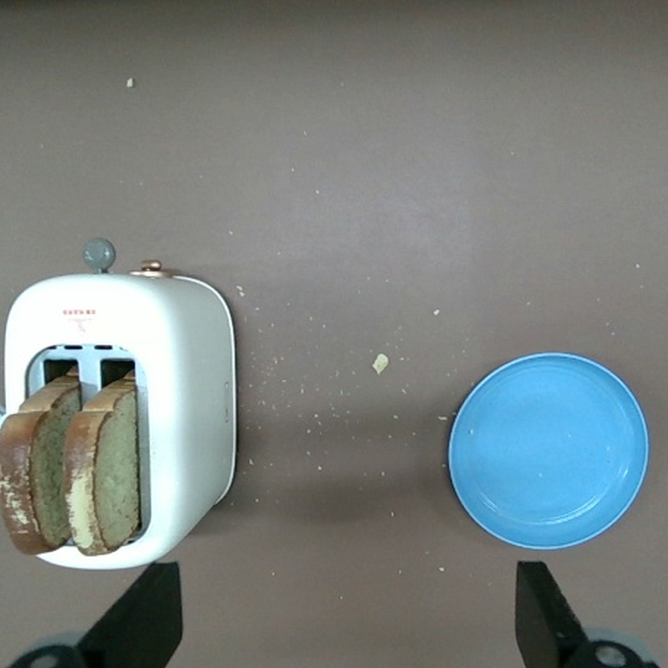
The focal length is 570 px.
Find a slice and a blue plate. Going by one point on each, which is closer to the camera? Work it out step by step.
Slice: at (31, 441), depth ≈ 34.9 cm
Blue plate: at (549, 441), depth ≈ 57.5 cm
Comparison: 34.9 < 57.5
Closer to the camera: slice
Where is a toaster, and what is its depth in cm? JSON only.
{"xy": [151, 322], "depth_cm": 40.7}
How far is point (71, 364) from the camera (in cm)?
43.5
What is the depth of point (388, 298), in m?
0.564
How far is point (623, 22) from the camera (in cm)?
53.9
